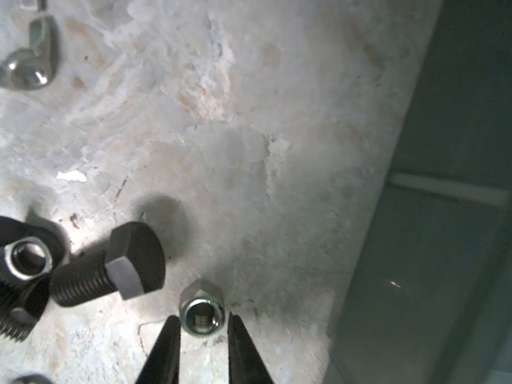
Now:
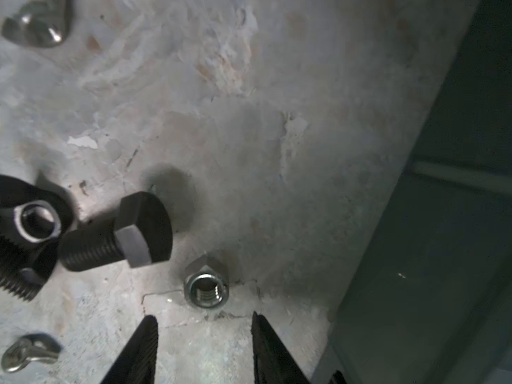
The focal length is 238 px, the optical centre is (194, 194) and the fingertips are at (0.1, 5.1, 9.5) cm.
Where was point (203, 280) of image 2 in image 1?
[198, 305]
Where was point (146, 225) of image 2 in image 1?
[137, 255]
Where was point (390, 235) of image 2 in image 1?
[379, 247]
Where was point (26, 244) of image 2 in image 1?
[17, 282]
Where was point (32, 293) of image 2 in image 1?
[24, 333]
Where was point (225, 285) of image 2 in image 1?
[221, 309]
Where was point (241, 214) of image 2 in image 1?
[232, 236]
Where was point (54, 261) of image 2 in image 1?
[46, 298]
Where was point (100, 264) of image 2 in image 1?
[93, 297]
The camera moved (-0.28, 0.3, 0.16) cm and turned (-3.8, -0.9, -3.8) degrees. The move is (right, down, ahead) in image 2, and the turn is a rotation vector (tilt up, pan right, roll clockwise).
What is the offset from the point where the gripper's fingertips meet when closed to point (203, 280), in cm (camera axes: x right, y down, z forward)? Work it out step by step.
In image 1: (198, 305)
Lens distortion: small
Corrected for the turn = (198, 305) rotated by (3.8, 0.9, 3.8) degrees = (195, 286)
Parallax in x = 195 - 203 = -8 px, too small to triangulate
Depth ≈ 10.3 cm
Right of the camera ≈ 0.4 cm
Down from the camera ≈ 3.5 cm
Offset = (right, down, depth) - fingertips = (0.4, 3.5, 10.3) - (0.1, 5.1, 9.5) = (0.3, -1.6, 0.8) cm
Between the fingers? maybe
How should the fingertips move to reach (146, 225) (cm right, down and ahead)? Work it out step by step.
In image 1: (137, 255)
Lens distortion: small, but non-square pixels can throw off triangulation
Depth ≈ 8.0 cm
Right of the camera = (x - centre x) × depth / focal length = (146 - 194) × 8.0 / 238 = -1.6 cm
Down from the camera = (y - centre y) × depth / focal length = (225 - 194) × 8.0 / 238 = 1.0 cm
Offset = (right, down, depth) - fingertips = (-1.6, 1.0, 8.0) - (0.1, 5.1, 9.5) = (-1.7, -4.1, -1.5) cm
Between the fingers? no
